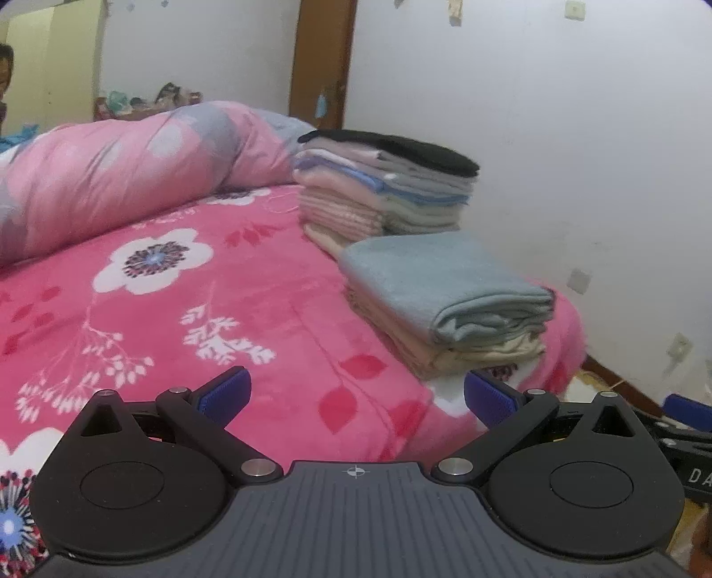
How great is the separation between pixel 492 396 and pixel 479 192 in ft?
4.871

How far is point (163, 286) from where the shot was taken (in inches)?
18.92

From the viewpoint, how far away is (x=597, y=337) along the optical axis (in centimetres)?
109.7

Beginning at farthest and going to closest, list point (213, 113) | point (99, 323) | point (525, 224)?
point (525, 224)
point (213, 113)
point (99, 323)

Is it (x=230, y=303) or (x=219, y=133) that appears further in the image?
(x=219, y=133)

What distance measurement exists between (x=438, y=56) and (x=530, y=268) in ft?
3.690

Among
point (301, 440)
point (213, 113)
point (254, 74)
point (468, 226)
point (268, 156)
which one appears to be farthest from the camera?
point (254, 74)

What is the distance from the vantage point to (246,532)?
0.140 ft

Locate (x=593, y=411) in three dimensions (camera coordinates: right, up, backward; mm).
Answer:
(69, -34, -76)

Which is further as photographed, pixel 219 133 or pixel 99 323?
pixel 219 133

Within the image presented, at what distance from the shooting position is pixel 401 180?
1.578 feet

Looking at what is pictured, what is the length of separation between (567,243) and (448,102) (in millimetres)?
863

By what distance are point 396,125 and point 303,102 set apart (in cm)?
105.1

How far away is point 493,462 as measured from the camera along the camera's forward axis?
62mm

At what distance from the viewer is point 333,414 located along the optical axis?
305mm

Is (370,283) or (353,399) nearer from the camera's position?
(353,399)

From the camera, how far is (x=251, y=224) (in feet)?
2.385

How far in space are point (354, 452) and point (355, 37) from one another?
7.603ft

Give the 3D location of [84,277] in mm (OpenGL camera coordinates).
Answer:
(-511, 33, -470)

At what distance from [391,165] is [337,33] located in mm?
2064

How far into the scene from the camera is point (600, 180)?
0.944 metres

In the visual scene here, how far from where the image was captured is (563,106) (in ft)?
3.143

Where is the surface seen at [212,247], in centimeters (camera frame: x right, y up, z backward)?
(-28.5, 9.3, -61.3)
